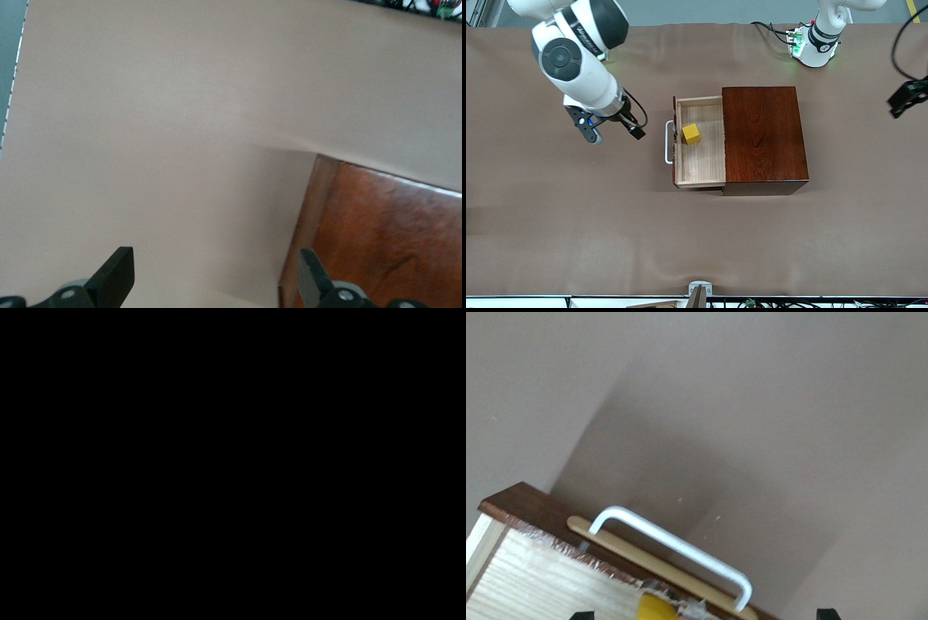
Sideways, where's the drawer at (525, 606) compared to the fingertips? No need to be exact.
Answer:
left: 8 inches
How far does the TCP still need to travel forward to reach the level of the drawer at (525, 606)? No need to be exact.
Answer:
about 8 inches
